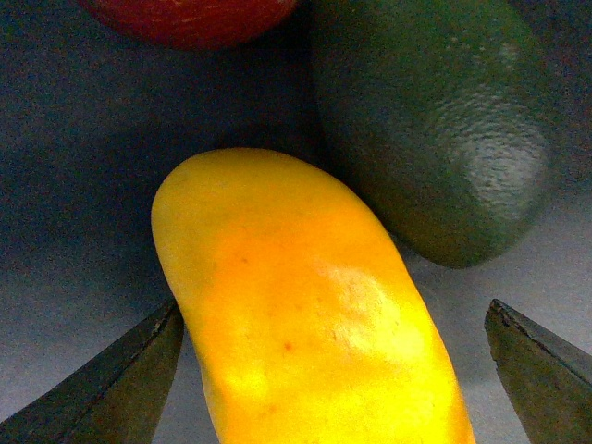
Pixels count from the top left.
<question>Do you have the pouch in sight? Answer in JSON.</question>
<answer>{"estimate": false}</answer>
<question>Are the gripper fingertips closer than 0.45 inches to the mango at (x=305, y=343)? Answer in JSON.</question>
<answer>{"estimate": false}</answer>
